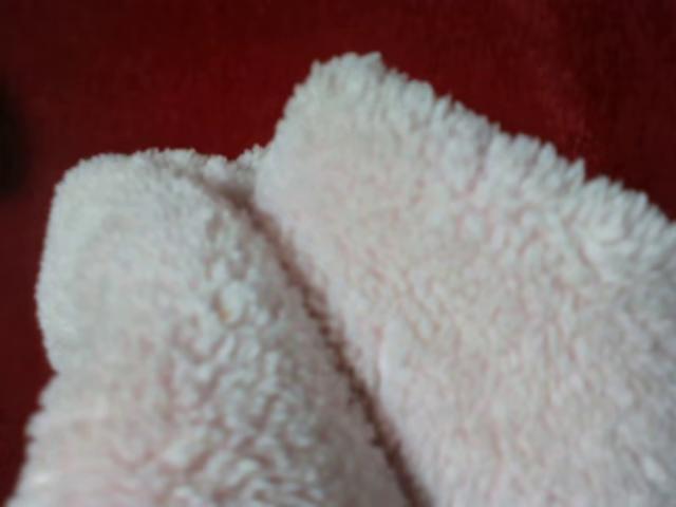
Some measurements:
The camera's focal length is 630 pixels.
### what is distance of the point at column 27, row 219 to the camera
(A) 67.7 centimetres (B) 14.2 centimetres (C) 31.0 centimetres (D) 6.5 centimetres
B

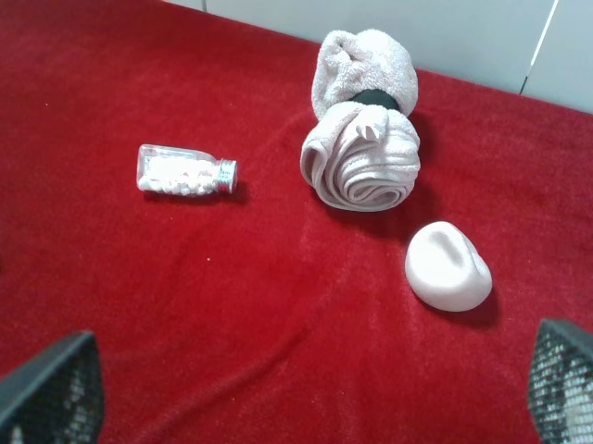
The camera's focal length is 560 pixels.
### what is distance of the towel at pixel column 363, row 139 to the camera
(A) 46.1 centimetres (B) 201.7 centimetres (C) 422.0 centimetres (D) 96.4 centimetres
A

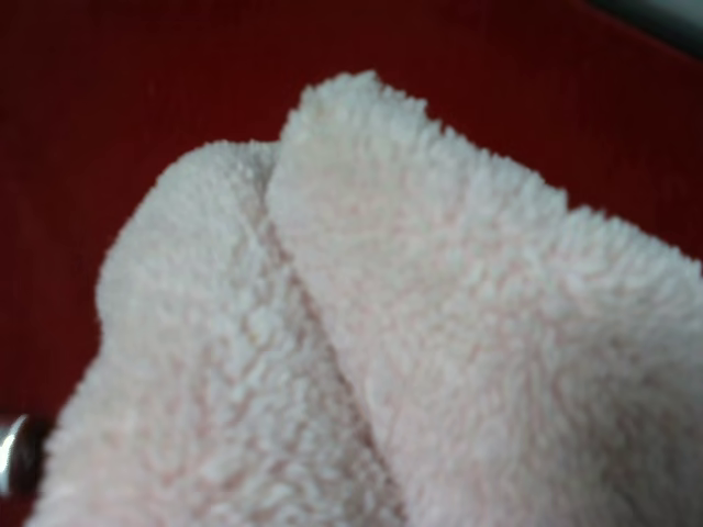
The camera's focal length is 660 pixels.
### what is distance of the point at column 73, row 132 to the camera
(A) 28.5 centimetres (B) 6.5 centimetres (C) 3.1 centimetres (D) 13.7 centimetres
A

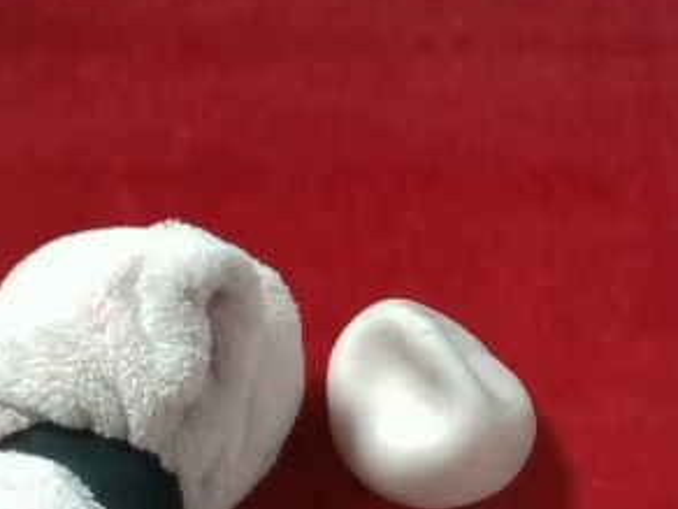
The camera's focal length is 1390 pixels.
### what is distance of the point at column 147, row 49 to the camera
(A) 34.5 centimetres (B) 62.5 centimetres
B

